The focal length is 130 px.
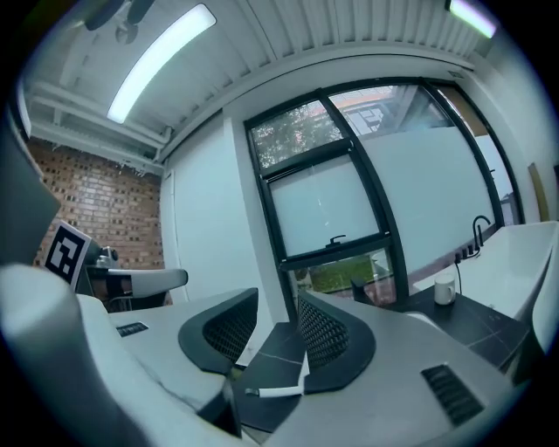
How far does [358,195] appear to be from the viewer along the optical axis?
3.795 feet

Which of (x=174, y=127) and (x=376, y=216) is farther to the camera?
(x=174, y=127)

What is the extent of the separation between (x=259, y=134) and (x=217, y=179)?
35.52 inches

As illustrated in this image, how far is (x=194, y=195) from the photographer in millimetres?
1382

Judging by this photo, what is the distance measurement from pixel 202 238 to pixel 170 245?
0.772 meters

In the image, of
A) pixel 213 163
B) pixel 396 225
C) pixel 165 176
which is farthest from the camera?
pixel 165 176

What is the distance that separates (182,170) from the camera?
5.093 feet

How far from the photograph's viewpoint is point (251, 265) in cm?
100.7

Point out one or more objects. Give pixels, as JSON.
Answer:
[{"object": "brush handle", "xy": [275, 392]}]

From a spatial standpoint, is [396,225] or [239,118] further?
[239,118]

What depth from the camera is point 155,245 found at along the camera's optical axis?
155.9 cm

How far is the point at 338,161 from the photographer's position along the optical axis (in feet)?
4.069

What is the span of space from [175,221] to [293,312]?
183.3cm

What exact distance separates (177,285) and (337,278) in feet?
4.309

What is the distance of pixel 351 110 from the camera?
125.2cm

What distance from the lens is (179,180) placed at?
61.20 inches

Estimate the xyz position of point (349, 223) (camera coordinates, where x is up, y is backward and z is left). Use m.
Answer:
(-0.003, -1.159, -0.668)

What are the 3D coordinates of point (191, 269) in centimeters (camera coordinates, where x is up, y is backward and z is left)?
(-53.7, -134.5, 101.9)
